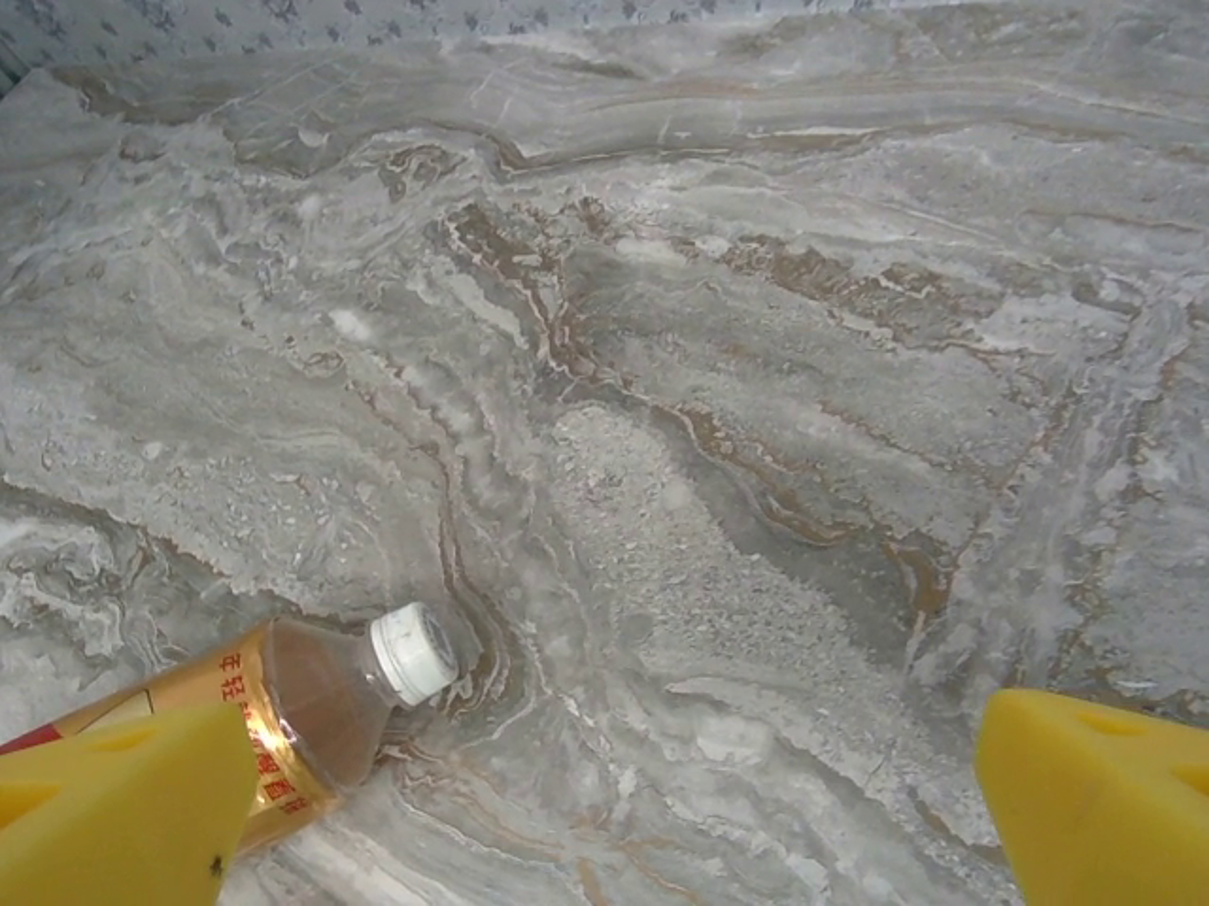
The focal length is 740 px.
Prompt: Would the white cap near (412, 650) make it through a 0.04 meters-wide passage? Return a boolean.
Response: true

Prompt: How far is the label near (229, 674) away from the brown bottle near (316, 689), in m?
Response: 0.025

